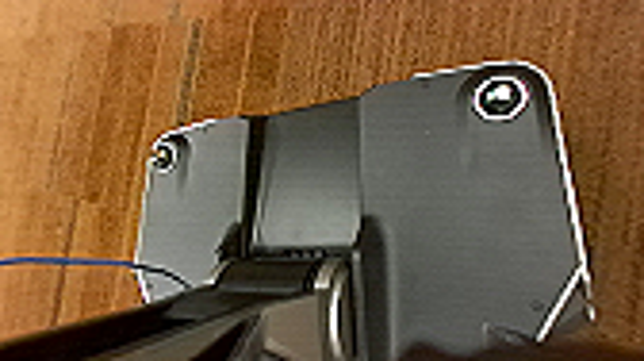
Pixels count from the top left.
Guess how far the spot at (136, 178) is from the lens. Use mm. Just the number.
1042
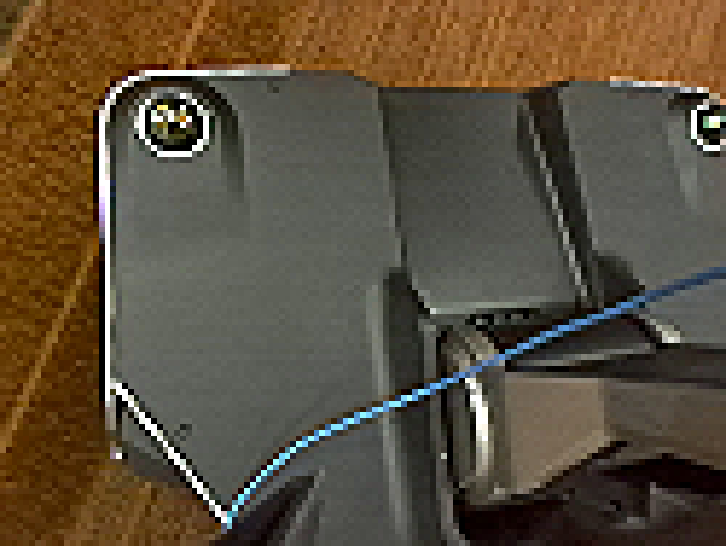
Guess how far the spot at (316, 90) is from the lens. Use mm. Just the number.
451
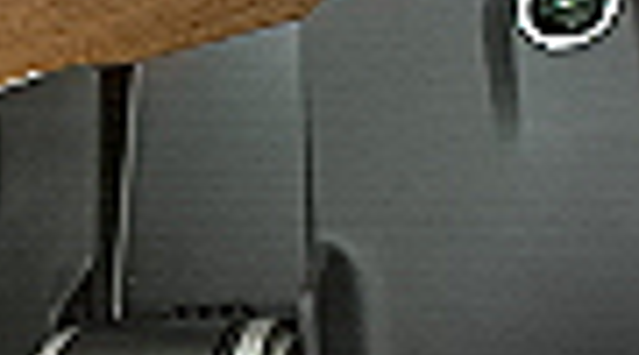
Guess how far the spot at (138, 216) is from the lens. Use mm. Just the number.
529
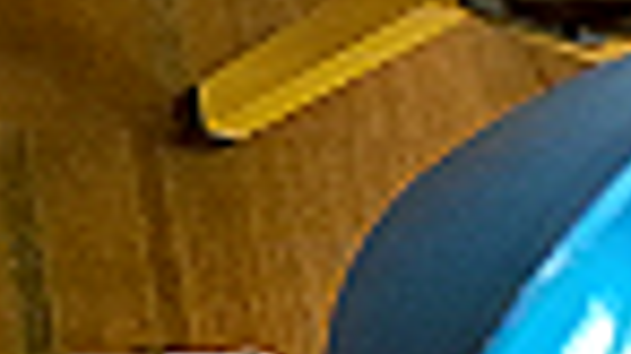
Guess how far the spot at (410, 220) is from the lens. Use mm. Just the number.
135
